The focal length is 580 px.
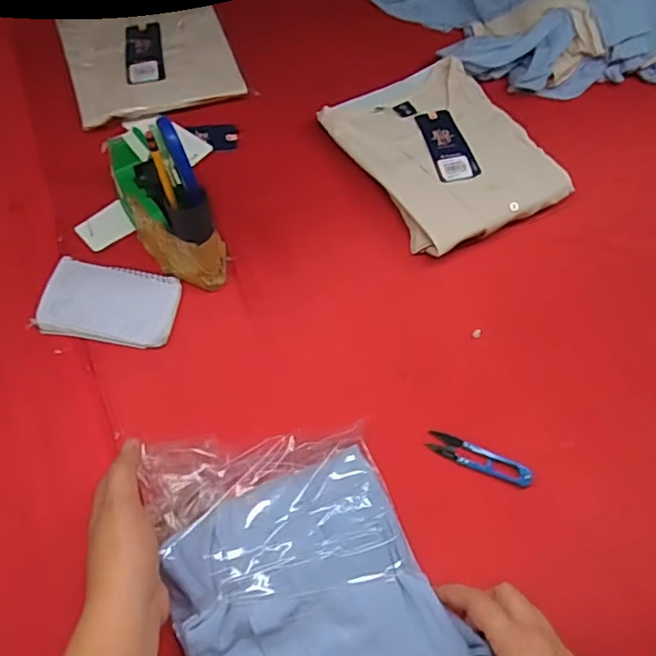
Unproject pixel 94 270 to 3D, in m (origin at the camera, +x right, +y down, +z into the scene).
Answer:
(-0.248, -0.061, 0.618)

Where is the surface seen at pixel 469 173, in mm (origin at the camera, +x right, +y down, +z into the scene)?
(169, -184, 691)

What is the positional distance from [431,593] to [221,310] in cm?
35.0

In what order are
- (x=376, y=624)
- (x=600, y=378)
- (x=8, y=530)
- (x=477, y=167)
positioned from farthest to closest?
(x=477, y=167), (x=600, y=378), (x=8, y=530), (x=376, y=624)

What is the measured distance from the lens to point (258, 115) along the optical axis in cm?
75.2

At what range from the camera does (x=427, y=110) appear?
29.45 inches

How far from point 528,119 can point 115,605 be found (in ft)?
2.51

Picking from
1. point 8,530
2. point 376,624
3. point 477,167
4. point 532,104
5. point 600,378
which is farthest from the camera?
point 532,104

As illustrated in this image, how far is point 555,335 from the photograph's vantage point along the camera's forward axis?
629 millimetres

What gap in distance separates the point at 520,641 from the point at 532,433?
211 mm

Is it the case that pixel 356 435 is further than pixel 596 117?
No

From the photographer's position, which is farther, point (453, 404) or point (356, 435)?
point (453, 404)

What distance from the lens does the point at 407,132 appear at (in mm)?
727

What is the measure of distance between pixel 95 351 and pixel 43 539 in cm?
18.3

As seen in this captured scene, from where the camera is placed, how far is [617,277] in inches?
26.29

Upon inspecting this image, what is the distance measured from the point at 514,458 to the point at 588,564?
0.11 metres

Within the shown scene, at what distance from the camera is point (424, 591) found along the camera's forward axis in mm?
489

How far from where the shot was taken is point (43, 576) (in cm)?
50.2

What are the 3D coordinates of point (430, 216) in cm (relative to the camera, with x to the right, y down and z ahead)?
(11.6, -12.7, 66.0)

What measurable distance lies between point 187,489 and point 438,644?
0.25 meters

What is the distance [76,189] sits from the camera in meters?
0.69

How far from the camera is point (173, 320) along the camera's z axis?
2.033ft

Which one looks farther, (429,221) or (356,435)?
(429,221)
